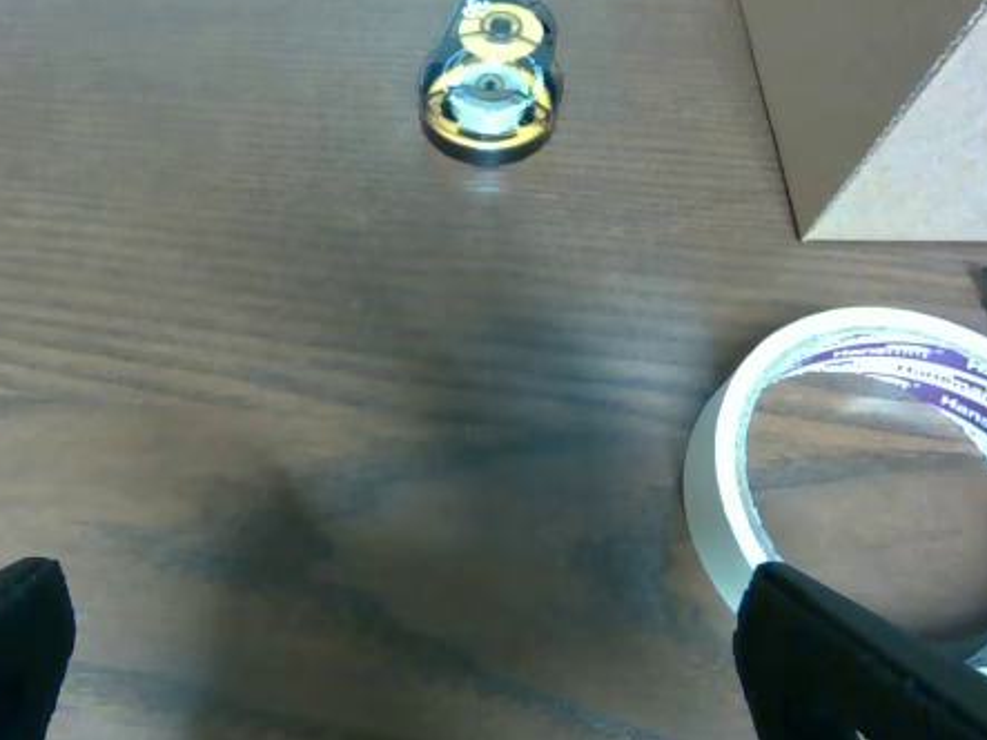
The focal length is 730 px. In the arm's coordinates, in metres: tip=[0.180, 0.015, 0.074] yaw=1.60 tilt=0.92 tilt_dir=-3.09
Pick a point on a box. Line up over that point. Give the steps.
Box: at (930, 41)
Where the gripper would land: (407, 648)
Gap right in the image ≈ 0.118 m
Gap up in the image ≈ 0.119 m
Image right, in the arm's axes = (cos(yaw), sin(yaw)) = (cos(1.60), sin(1.60)) = (-0.029, 1.000)
Image up, in the arm's axes = (-sin(yaw), cos(yaw)) = (-1.000, -0.029)
Move = gap right × image right + gap up × image up = 0.118 × (-0.029, 1.000) + 0.119 × (-1.000, -0.029) = (-0.122, 0.115) m
Goal = tip + move = (0.180, 0.015) + (-0.122, 0.115) = (0.058, 0.130) m
Distance to move = √((-0.122)² + 0.115²) = 0.168 m
Lined up already (within 0.02 m)? 0.168 ≥ 0.02, so no
